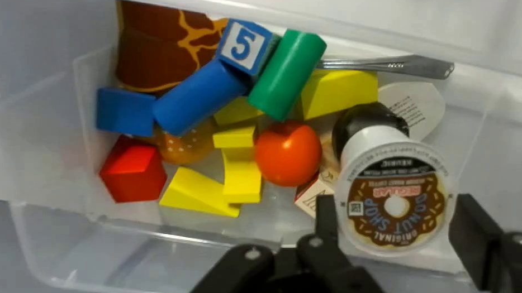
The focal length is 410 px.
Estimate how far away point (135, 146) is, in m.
0.31
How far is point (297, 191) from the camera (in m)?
0.32
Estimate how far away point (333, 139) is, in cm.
30.9
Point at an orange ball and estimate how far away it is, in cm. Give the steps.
Position in the image: (288, 148)
Edges: (255, 153), (321, 153)
Size in the image = 321 - 255 = 66 px
True size ≈ 4.9 cm
Distance from the camera = focal length × true size / size in the image = 410 × 4.9 / 66 = 30.4 cm
